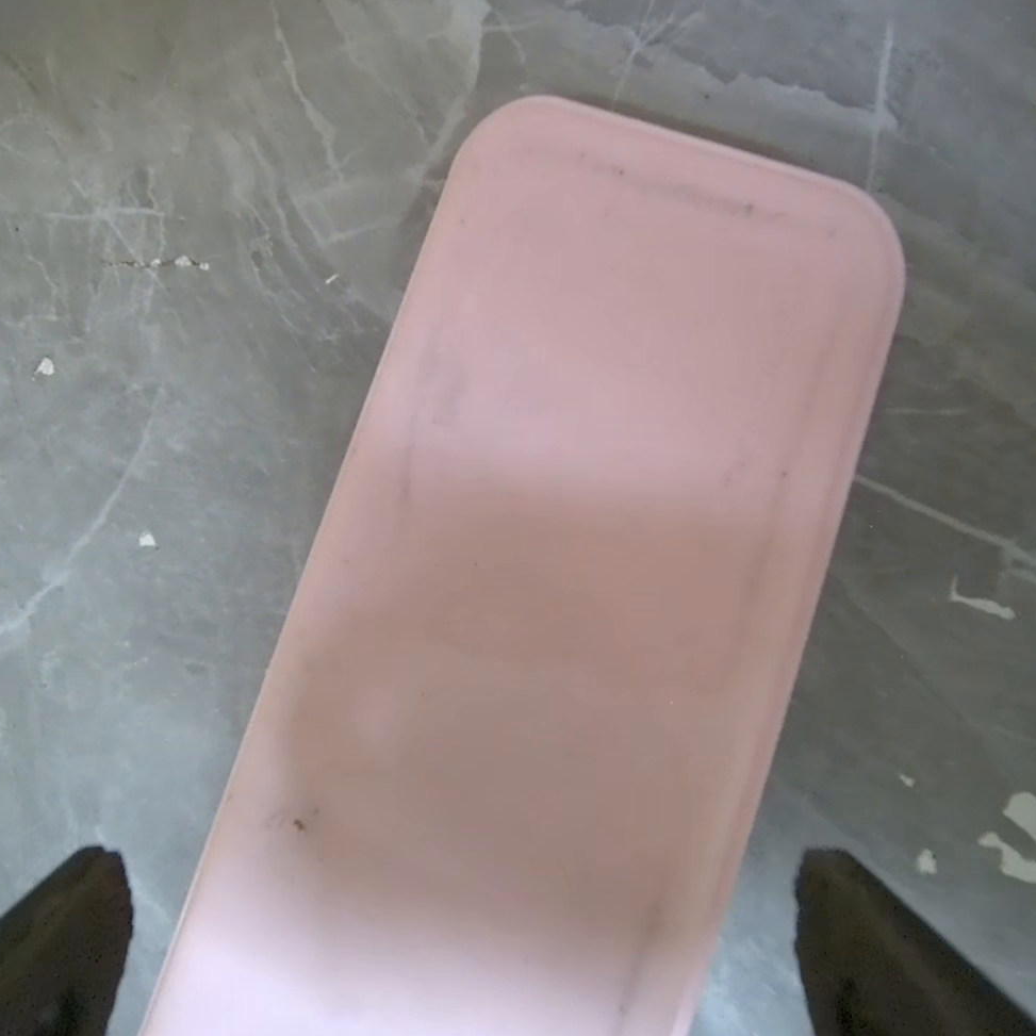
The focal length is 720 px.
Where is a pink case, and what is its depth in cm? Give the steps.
Pixel: (458, 903)
Edges: (301, 586), (774, 741)
Span in the image = sqrt((774 - 301)^2 + (741 - 586)^2) = 498 px
True span ≈ 10.9 cm
Distance = focal length * true span / span in the image = 720 * 10.9 / 498 = 15.8 cm
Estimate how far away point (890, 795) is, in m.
0.15
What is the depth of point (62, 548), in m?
0.18
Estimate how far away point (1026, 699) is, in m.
0.15
